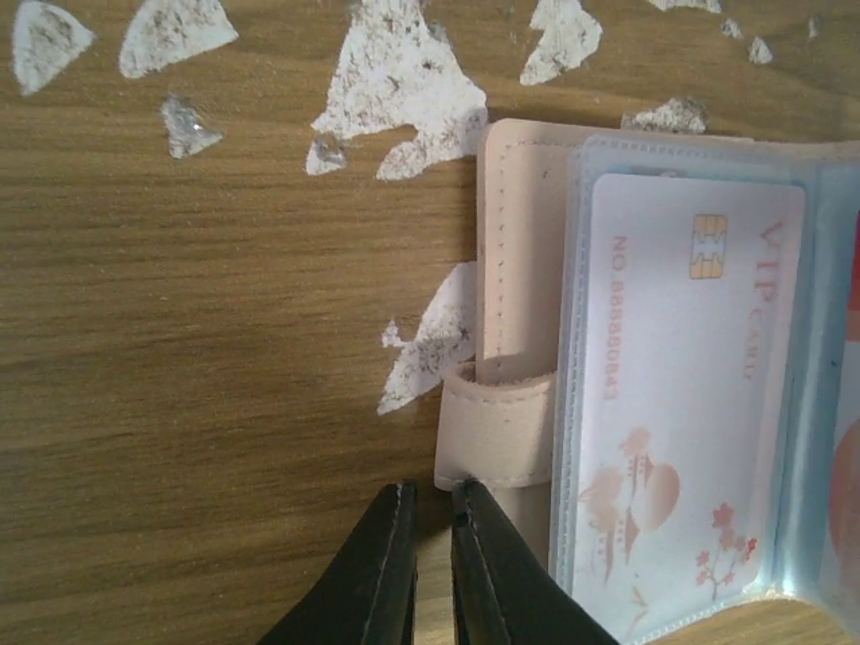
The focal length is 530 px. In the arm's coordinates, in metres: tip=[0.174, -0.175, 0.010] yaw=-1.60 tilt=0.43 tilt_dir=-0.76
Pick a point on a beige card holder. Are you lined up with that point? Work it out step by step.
Beige card holder: pixel (497, 422)
Spot straight below the gripper: (426, 508)
Offset right in the image ≈ 0.010 m
Offset up in the image ≈ 0.018 m
Image right, in the arm's axes = (cos(yaw), sin(yaw)) = (cos(-1.60), sin(-1.60)) = (-0.029, -1.000)
Image up, in the arm's axes = (-sin(yaw), cos(yaw)) = (1.000, -0.029)
Move = offset right × image right + offset up × image up = 0.010 × (-0.029, -1.000) + 0.018 × (1.000, -0.029) = (0.018, -0.011) m
New position = tip + move = (0.174, -0.175) + (0.018, -0.011) = (0.192, -0.186) m
Distance to move = √(0.018² + (-0.011)²) = 0.021 m
Lined up (within 0.02 m)? 0.021 ≥ 0.02, so no
